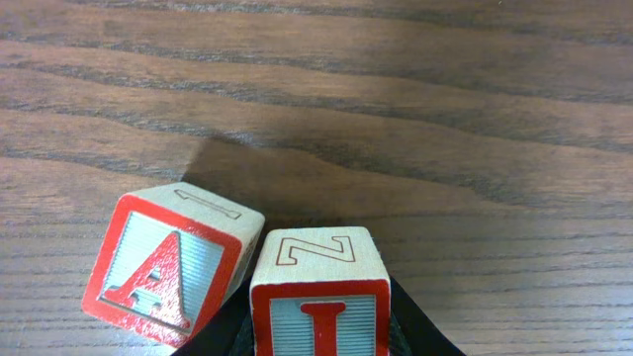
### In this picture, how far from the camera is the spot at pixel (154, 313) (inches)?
3.0 inches

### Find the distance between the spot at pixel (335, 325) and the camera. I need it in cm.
7.0 centimeters

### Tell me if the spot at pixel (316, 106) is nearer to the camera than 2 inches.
nope

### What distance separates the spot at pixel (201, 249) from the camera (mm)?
75 millimeters

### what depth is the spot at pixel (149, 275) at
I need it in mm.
75 millimeters

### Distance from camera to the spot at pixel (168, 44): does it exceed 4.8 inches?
nope

